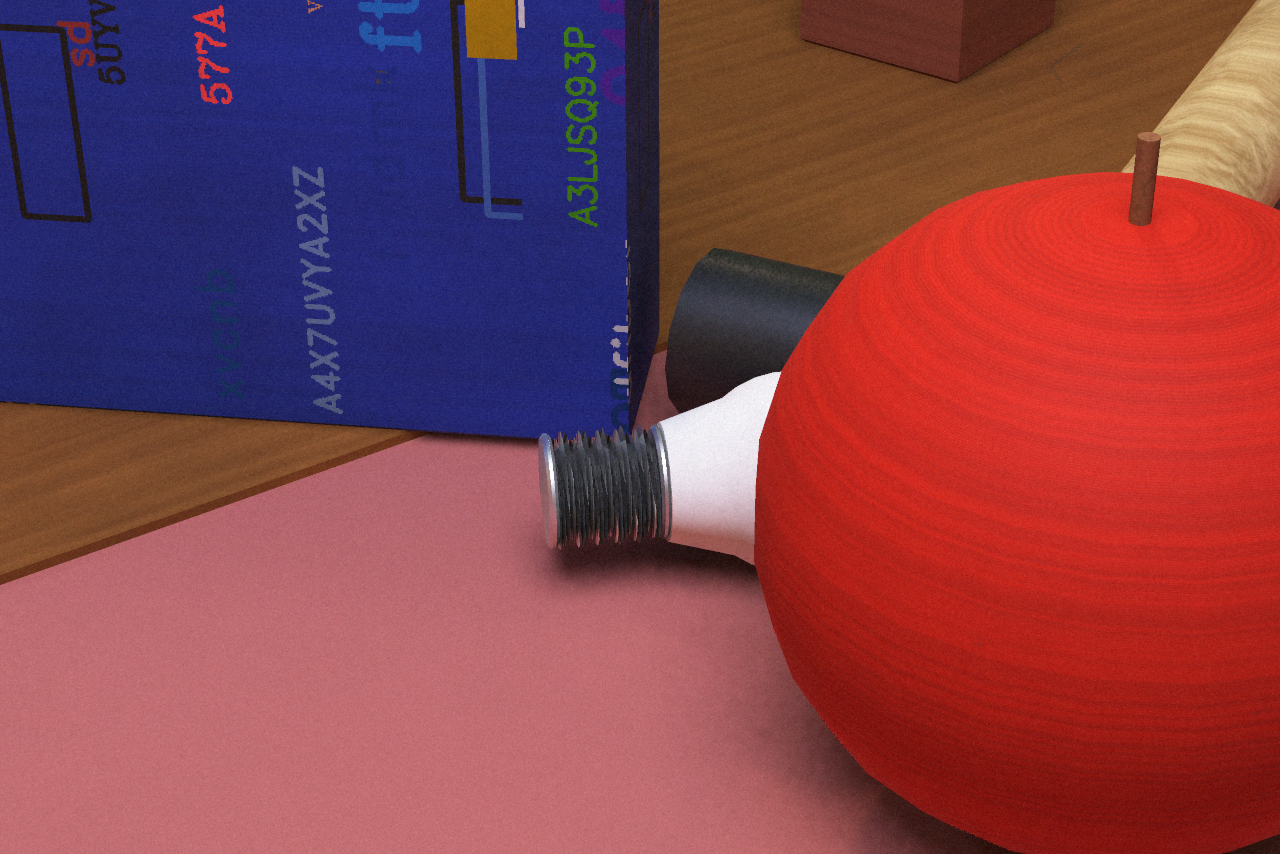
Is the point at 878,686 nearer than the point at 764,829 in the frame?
Yes

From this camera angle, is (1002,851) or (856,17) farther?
(856,17)

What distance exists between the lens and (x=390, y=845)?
293mm

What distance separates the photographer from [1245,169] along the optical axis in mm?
403

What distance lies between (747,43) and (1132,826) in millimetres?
281

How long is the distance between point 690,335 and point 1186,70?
0.18m

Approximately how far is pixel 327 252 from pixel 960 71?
0.18 meters

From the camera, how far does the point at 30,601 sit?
338mm

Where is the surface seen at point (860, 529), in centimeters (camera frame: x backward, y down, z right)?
(-25.8, 1.1, 2.4)

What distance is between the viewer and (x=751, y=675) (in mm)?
322

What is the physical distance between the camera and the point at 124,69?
347 millimetres

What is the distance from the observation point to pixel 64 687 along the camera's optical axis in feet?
1.05

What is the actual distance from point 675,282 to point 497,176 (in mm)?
74

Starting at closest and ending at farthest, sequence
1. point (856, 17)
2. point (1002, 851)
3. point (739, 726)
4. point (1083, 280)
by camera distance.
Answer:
point (1083, 280)
point (1002, 851)
point (739, 726)
point (856, 17)

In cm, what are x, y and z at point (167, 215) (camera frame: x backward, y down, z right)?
(-35.9, -3.2, -7.1)

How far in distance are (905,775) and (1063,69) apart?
0.26 meters

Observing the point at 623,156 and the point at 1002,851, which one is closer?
the point at 1002,851

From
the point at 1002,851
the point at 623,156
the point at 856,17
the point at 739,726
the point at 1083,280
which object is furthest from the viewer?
the point at 856,17

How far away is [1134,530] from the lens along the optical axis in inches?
9.59

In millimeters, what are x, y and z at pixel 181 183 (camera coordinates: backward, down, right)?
(-356, -36, -68)

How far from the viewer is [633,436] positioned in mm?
338

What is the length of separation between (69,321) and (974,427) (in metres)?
0.17

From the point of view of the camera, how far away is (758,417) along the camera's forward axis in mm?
328
